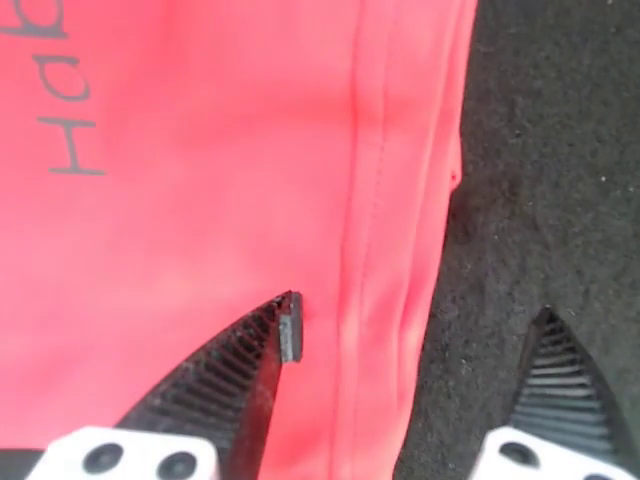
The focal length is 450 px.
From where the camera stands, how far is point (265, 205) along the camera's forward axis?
13.6cm

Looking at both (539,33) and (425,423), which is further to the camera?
(425,423)

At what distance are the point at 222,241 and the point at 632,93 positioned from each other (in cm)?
12.5

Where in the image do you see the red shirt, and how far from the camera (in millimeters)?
(200, 200), 136 millimeters

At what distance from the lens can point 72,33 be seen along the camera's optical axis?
4.95 inches

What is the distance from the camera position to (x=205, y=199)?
13.6 cm

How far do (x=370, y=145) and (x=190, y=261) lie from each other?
0.065m

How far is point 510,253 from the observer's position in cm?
14.5

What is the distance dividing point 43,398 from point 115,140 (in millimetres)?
85

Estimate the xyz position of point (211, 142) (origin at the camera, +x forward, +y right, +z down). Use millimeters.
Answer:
(132, -30, -26)

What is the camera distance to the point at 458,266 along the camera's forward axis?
0.488ft

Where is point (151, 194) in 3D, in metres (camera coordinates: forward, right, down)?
(0.136, -0.049, -0.011)

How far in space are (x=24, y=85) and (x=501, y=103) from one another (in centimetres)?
13.7

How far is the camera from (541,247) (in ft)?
0.469

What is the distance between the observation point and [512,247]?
144 millimetres

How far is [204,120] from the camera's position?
0.131 meters
